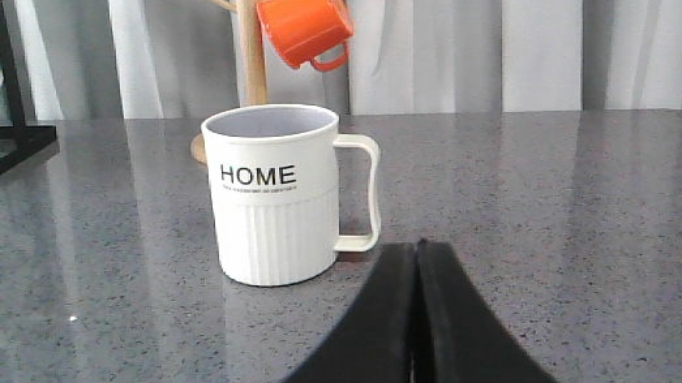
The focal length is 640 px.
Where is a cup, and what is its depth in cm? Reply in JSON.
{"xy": [277, 196], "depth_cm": 37.4}
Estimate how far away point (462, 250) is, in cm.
43.6
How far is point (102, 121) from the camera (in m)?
0.756
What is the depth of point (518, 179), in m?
0.566
